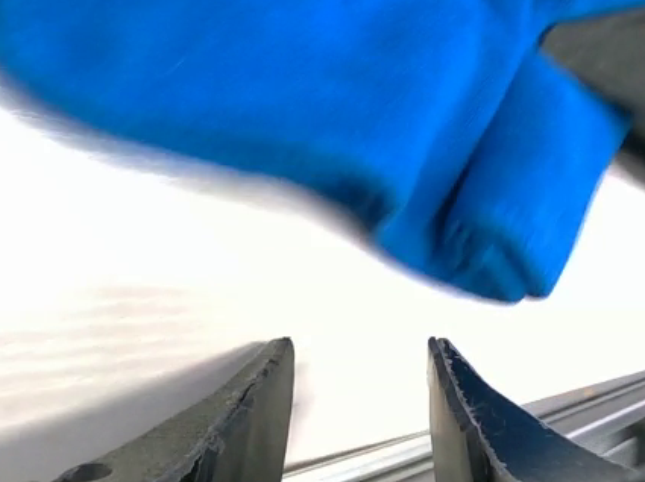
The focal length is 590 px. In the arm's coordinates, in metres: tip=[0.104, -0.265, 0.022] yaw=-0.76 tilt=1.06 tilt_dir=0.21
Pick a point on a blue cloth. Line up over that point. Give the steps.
Blue cloth: pixel (328, 38)
Where the gripper would land: (313, 342)
Gap right in the picture ≈ -0.011 m (as if seen from straight overhead; perspective puts the point's pixel right of the landing spot)
Gap up in the picture ≈ 0.075 m
Picture right, in the arm's axes = (cos(yaw), sin(yaw)) = (cos(-0.76), sin(-0.76)) = (0.725, -0.689)
Picture up, in the arm's axes = (-sin(yaw), cos(yaw)) = (0.689, 0.725)
Move = gap right * picture right + gap up * picture up = -0.011 * (0.725, -0.689) + 0.075 * (0.689, 0.725) = (0.044, 0.062) m
Goal = tip + move = (0.104, -0.265) + (0.044, 0.062) = (0.148, -0.203) m
Distance to move = sqrt(0.044^2 + 0.062^2) = 0.076 m
Already lined up (within 0.02 m)? 0.076 >= 0.02, so no
